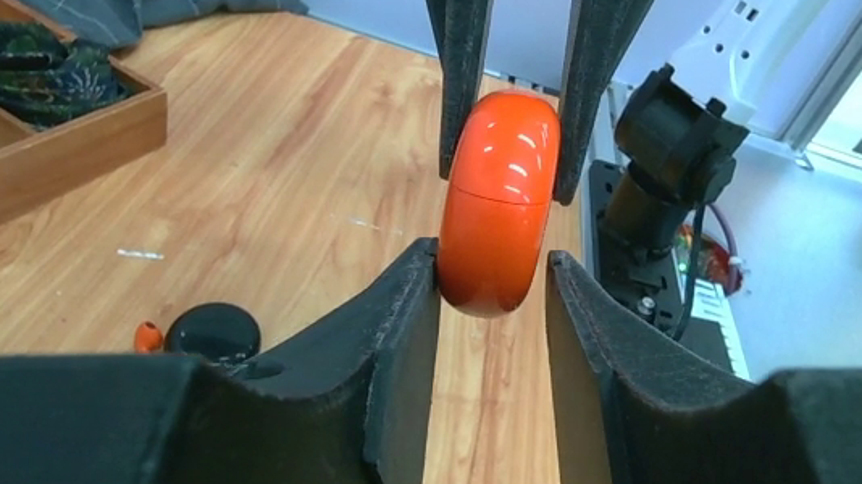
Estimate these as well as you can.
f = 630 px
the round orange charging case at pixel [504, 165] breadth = 0.019 metres.
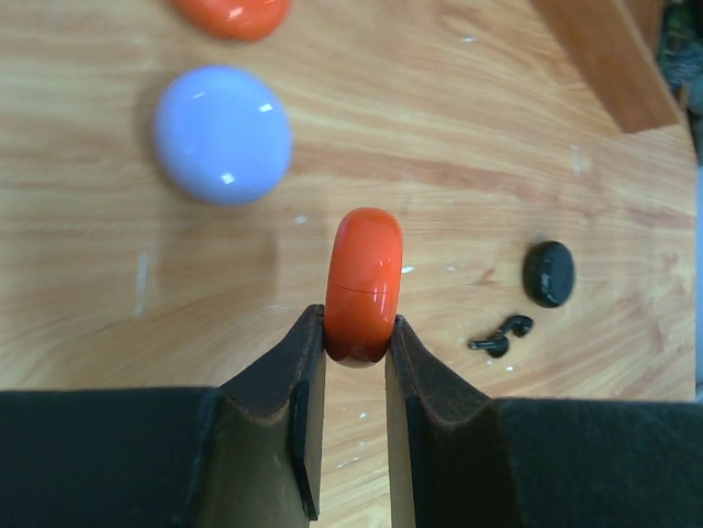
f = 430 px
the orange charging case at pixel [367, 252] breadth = 0.019 metres.
